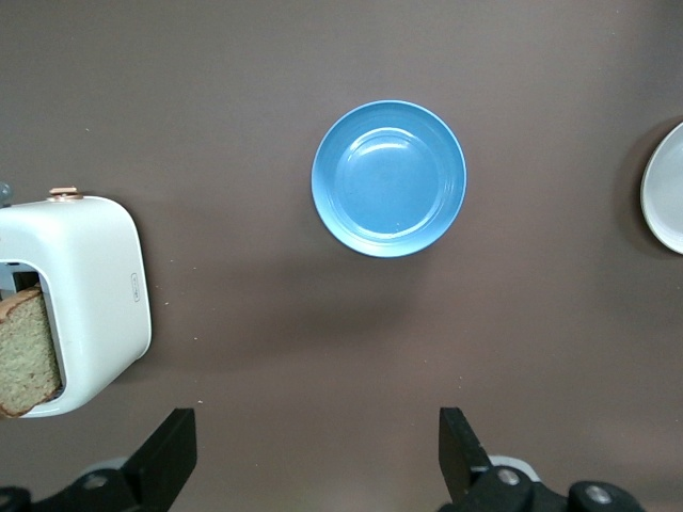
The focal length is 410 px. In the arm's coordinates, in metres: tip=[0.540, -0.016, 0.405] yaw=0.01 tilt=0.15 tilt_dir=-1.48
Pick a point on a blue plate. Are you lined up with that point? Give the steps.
Blue plate: at (390, 175)
Where the gripper would land: (333, 237)
Gap right in the picture ≈ 0.077 m
Gap up in the picture ≈ 0.076 m
Picture right, in the arm's axes = (cos(yaw), sin(yaw)) = (cos(0.01), sin(0.01)) = (1.000, 0.010)
Picture up, in the arm's axes = (-sin(yaw), cos(yaw)) = (-0.010, 1.000)
Move = gap right * picture right + gap up * picture up = 0.077 * (1.000, 0.010) + 0.076 * (-0.010, 1.000) = (0.076, 0.077) m
New position = tip + move = (0.540, -0.016) + (0.076, 0.077) = (0.616, 0.061) m
Length of the move = sqrt(0.076^2 + 0.077^2) = 0.108 m
Lined up (within 0.02 m)? 0.108 >= 0.02, so no
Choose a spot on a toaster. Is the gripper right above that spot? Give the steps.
Toaster: at (72, 242)
Where the gripper would land: (333, 237)
Gap right in the picture ≈ -0.265 m
Gap up in the picture ≈ 0.023 m
Picture right, in the arm's axes = (cos(yaw), sin(yaw)) = (cos(0.01), sin(0.01)) = (1.000, 0.010)
Picture up, in the arm's axes = (-sin(yaw), cos(yaw)) = (-0.010, 1.000)
Move = gap right * picture right + gap up * picture up = -0.265 * (1.000, 0.010) + 0.023 * (-0.010, 1.000) = (-0.265, 0.020) m
New position = tip + move = (0.540, -0.016) + (-0.265, 0.020) = (0.275, 0.004) m
Length of the move = sqrt((-0.265)^2 + 0.020^2) = 0.266 m
Lined up (within 0.02 m)? 0.266 >= 0.02, so no
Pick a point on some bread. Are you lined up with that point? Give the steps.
Bread: at (29, 370)
Where the gripper would land: (333, 237)
Gap right in the picture ≈ -0.297 m
Gap up in the picture ≈ -0.094 m
Picture right, in the arm's axes = (cos(yaw), sin(yaw)) = (cos(0.01), sin(0.01)) = (1.000, 0.010)
Picture up, in the arm's axes = (-sin(yaw), cos(yaw)) = (-0.010, 1.000)
Move = gap right * picture right + gap up * picture up = -0.297 * (1.000, 0.010) + (-0.094) * (-0.010, 1.000) = (-0.296, -0.097) m
New position = tip + move = (0.540, -0.016) + (-0.296, -0.097) = (0.244, -0.113) m
Length of the move = sqrt((-0.296)^2 + (-0.097)^2) = 0.311 m
Lined up (within 0.02 m)? 0.311 >= 0.02, so no
